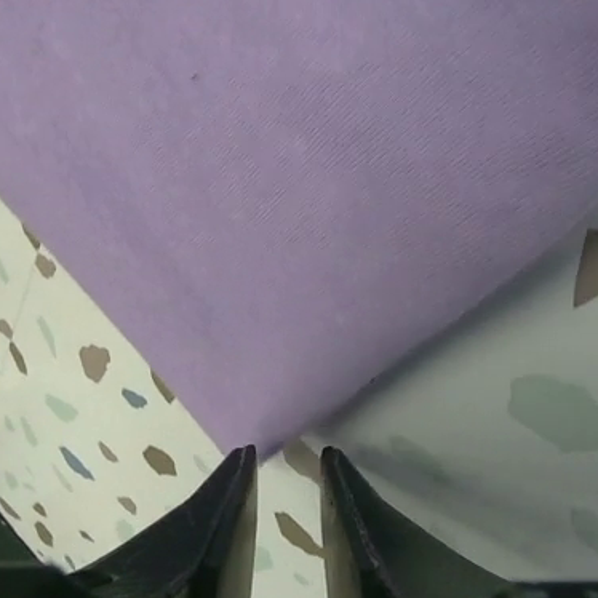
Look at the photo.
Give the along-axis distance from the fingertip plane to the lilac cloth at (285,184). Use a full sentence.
The remaining forward travel before the fingers are even with the lilac cloth at (285,184) is 2.1 cm.
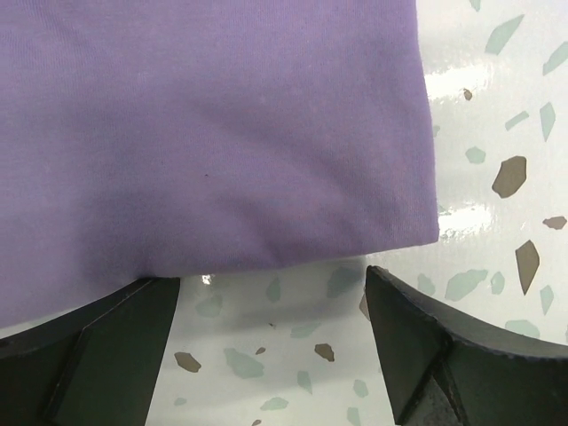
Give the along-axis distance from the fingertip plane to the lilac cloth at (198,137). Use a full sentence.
The remaining forward travel before the fingers are even with the lilac cloth at (198,137) is 3.0 cm.
